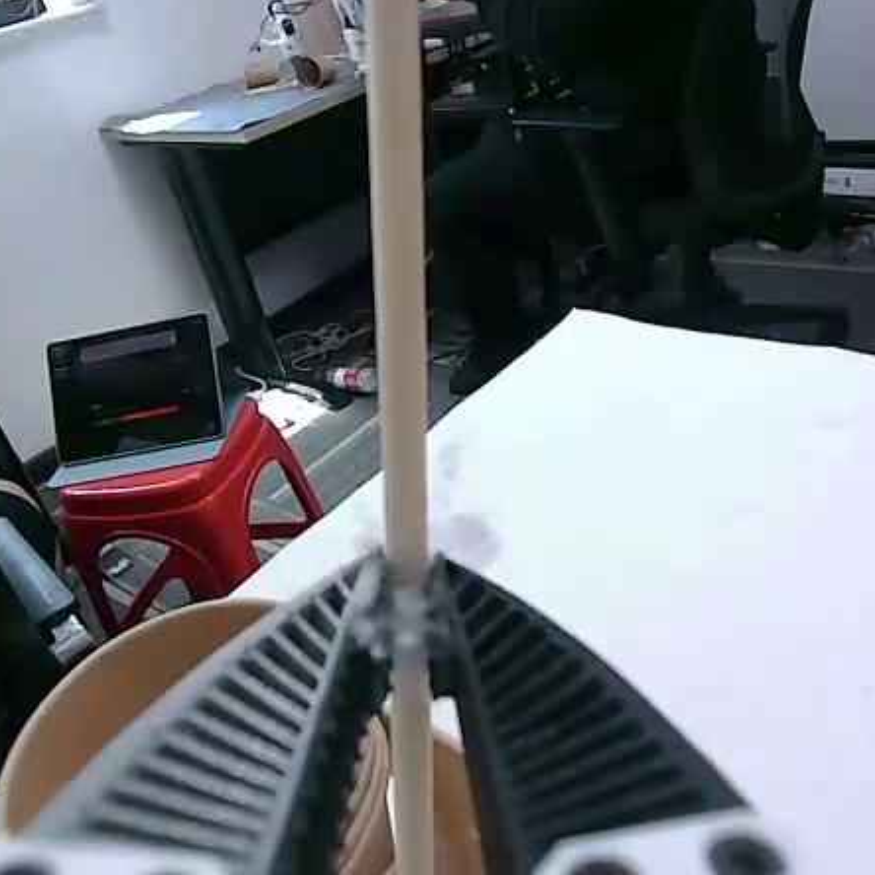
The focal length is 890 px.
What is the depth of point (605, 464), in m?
0.476
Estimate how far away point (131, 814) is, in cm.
8.7
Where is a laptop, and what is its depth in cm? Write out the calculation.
Pixel: (136, 391)
Opposite edges: (54, 416), (218, 383)
Apparent size = sqrt((218 - 54)^2 + (416 - 383)^2) = 167 px
Real size: about 21.8 cm
Distance from the camera = focal length * real size / apparent size = 890 * 21.8 / 167 = 116.2 cm
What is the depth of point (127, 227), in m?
2.024
